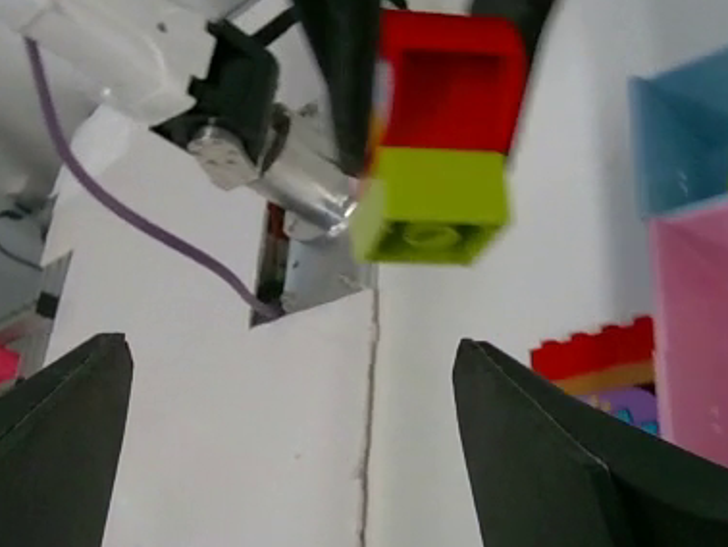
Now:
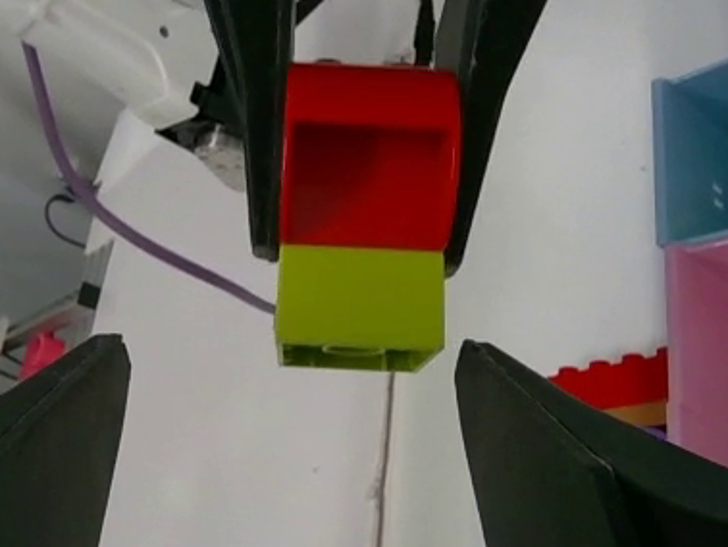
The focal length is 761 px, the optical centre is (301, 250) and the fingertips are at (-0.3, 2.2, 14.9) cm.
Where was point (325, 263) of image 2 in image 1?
[413, 159]
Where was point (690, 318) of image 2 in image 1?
[668, 286]
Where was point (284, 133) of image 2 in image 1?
[378, 61]
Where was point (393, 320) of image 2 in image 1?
[467, 203]
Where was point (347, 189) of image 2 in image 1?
[425, 104]
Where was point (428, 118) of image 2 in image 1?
[496, 47]
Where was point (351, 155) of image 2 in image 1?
[430, 79]
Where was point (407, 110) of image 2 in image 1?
[479, 42]
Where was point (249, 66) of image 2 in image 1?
[356, 8]
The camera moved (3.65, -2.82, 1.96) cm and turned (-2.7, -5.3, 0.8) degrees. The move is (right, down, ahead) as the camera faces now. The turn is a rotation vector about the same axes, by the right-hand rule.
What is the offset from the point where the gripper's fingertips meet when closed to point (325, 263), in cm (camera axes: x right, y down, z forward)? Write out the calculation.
Match in image 1: (413, 159)
Lens distortion: small
With the camera's turn undone = (413, 159) rotated by (2.7, 5.3, -0.8) degrees = (486, 118)
Disparity in x = 486 − 325 = 161 px
Pixels from centre = 486 − 301 = 185 px
Depth = (focal length × move right − pixels from centre × move ahead) / disparity = (761 × 3.65 − 185 × 1.96) / 161 = (2777.65 − 362.6) / 161 = 2415.05 / 161 = 15.0 cm
Right of the camera = (x − centre x) × depth / focal length = (325 − 301) × 15.0 / 761 = 0.5 cm
Down from the camera = (y − centre y) × depth / focal length = (263 − 250) × 15.0 / 761 = 0.3 cm
Offset = (right, down, depth) − fingertips = (0.5, 0.3, 15.0) − (-0.3, 2.2, 14.9) = (0.8, -1.9, 0.1) cm
Would the fingertips close on that exact spot? no
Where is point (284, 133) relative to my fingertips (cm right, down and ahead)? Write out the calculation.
Match in image 1: (378, 61)
Lens distortion: small
With the camera's turn undone = (378, 61) rotated by (2.7, 5.3, -0.8) degrees = (449, 18)
Disparity in x = 449 − 284 = 165 px
Pixels from centre = 449 − 301 = 148 px
Depth = (focal length × move right − pixels from centre × move ahead) / disparity = (761 × 3.65 − 148 × 1.96) / 165 = (2777.65 − 290.08) / 165 = 2487.57 / 165 = 15.1 cm
Right of the camera = (x − centre x) × depth / focal length = (284 − 301) × 15.1 / 761 = -0.3 cm
Down from the camera = (y − centre y) × depth / focal length = (133 − 250) × 15.1 / 761 = -2.3 cm
Offset = (right, down, depth) − fingertips = (-0.3, -2.3, 15.1) − (-0.3, 2.2, 14.9) = (0.0, -4.5, 0.2) cm
Would the fingertips close on that exact spot? no
